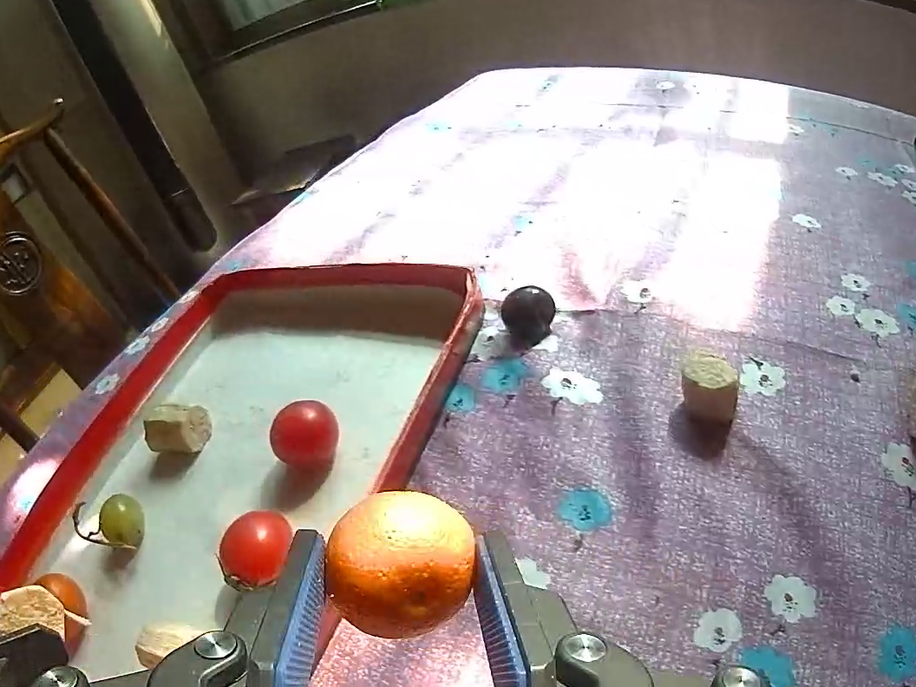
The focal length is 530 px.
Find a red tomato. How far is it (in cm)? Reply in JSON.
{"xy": [303, 429], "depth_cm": 23.5}
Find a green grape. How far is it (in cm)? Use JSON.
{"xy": [120, 516], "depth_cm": 24.4}
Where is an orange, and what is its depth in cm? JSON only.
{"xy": [399, 555], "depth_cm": 11.0}
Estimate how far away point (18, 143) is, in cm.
61.2
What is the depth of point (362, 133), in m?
1.535
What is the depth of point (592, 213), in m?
0.324
